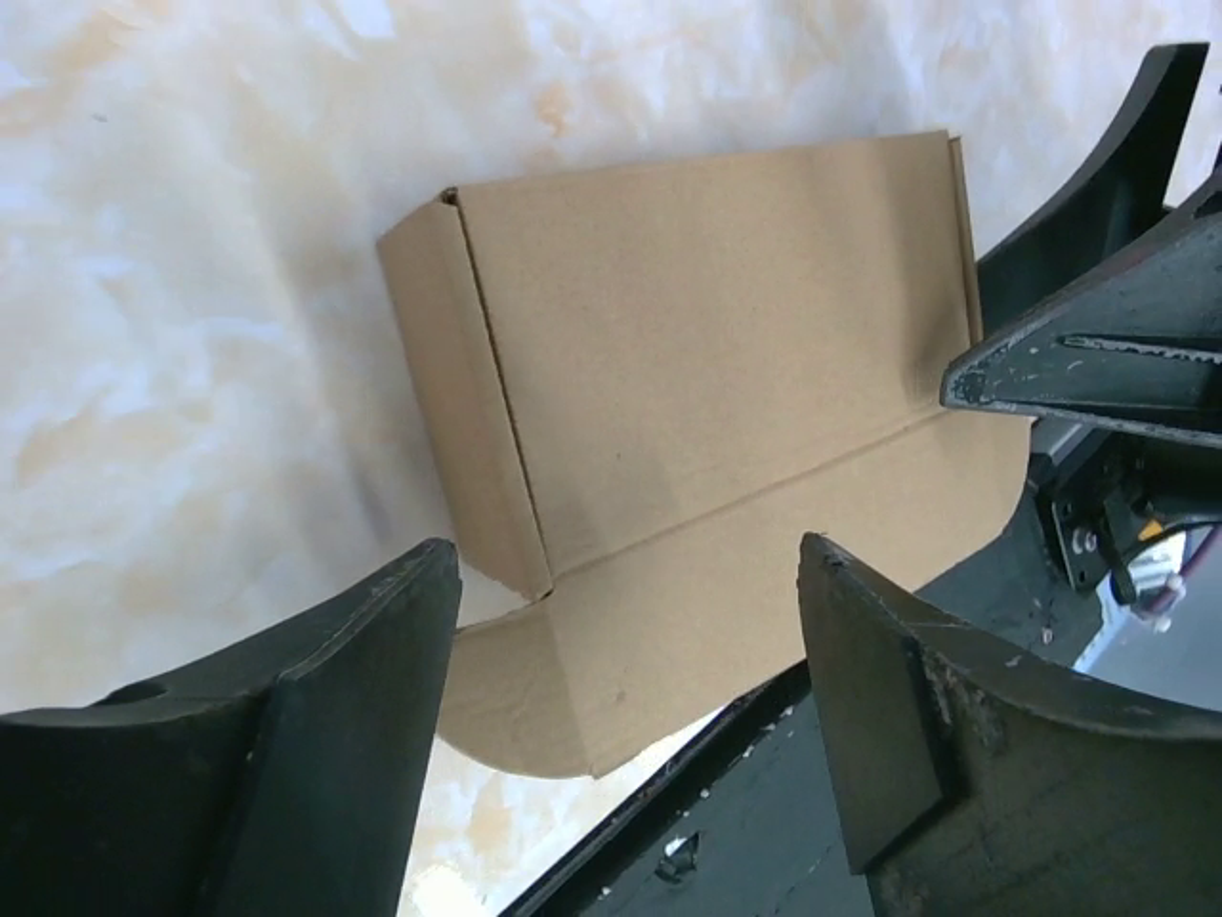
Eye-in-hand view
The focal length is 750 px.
Judging by the image, how wide do you think the box at [676, 363] is? No need to be exact.
approx. 138 millimeters
